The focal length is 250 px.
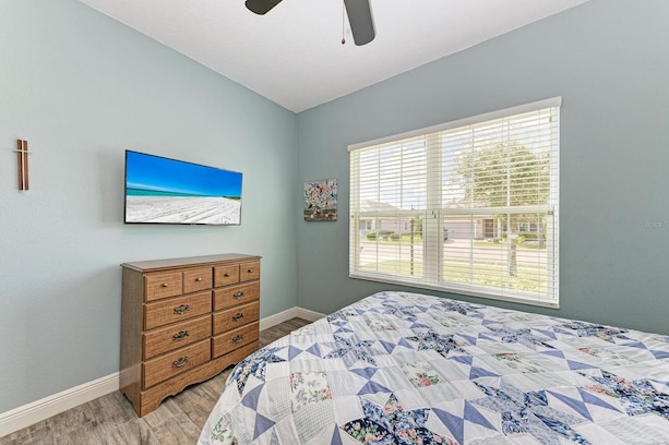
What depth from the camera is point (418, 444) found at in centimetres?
68

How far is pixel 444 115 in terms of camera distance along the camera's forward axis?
2.38 meters

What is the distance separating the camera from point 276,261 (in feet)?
10.6

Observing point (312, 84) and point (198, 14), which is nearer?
point (198, 14)

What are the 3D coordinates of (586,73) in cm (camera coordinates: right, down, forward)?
(176, -104, 180)

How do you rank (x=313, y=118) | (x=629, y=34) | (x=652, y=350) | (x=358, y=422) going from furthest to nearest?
(x=313, y=118) → (x=629, y=34) → (x=652, y=350) → (x=358, y=422)

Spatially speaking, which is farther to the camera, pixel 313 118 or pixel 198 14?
pixel 313 118

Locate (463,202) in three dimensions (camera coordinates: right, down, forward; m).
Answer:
(1.16, -0.18, 2.30)

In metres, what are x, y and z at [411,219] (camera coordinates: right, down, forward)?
(0.79, -0.03, 2.61)

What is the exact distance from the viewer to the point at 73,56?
1.74m

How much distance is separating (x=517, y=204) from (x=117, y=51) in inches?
132

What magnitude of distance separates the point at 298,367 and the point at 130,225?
186 centimetres

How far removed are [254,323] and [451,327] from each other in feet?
5.79

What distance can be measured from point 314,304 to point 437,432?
2679 millimetres

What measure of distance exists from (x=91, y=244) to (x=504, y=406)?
8.37 ft

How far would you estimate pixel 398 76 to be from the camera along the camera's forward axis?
8.69 ft

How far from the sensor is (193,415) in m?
1.67

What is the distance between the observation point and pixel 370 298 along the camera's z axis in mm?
1993

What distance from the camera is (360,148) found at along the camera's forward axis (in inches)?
115

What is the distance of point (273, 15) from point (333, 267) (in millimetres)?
2480

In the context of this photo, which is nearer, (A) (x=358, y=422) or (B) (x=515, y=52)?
(A) (x=358, y=422)

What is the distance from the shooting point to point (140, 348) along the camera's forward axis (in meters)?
1.67

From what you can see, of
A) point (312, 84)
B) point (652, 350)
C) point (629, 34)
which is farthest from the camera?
point (312, 84)
